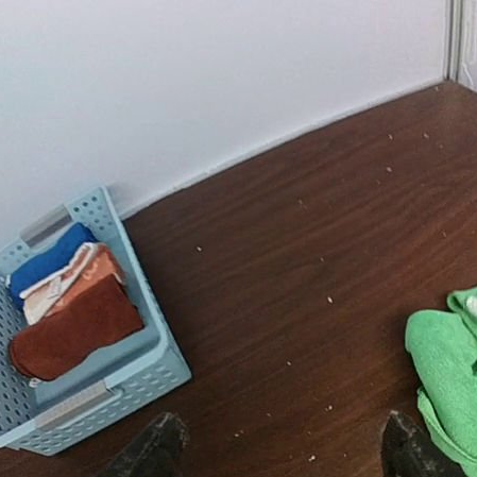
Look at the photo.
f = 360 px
Q1. Versus the small white tag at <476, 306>, is the blue basket at <45, 419> further right or further left in the image?
A1. Left.

Q2. If the robot picked up the small white tag, would it need to carry it left or right to reach the rust-brown terry cloth towel at <101, 317>?
A2. Left.

Q3. Considering only up and down in the image, which one takes the gripper away from the blue basket at <45, 419>?
A3. Up.

Q4. If the blue basket at <45, 419> were slid to the rust-brown terry cloth towel at <101, 317>, which way would it move in the image, down or up?
A4. Up.

Q5. In the image, is the small white tag down or up with respect to the blue basket at <45, 419>?
A5. Up.

Q6. Is the blue basket at <45, 419> a place that the rust-brown terry cloth towel at <101, 317> reaches by moving closer to the camera or farther from the camera?
A6. Closer.

Q7. Will the fingertips go beyond the small white tag if the gripper is pushed forward 4 in? Return a boolean.
A7. False

